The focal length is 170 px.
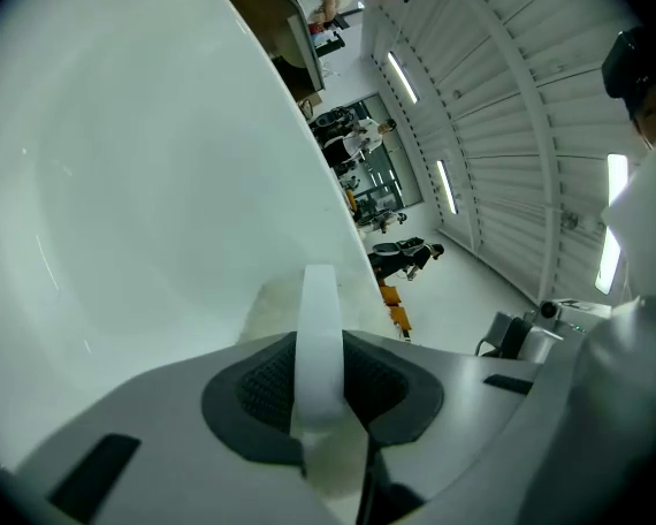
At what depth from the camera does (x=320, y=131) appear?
409.1 cm

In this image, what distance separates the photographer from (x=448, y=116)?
2.384m

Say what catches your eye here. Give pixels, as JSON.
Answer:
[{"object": "white strip", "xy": [318, 324]}]

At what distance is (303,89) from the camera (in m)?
0.911

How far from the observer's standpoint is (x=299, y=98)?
3.136 feet

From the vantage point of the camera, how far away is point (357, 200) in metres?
5.679
